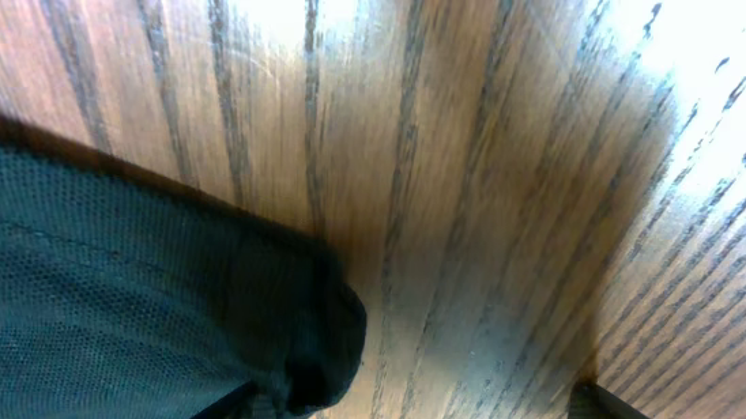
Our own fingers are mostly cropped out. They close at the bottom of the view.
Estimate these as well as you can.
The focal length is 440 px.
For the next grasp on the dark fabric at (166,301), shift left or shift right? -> Left!
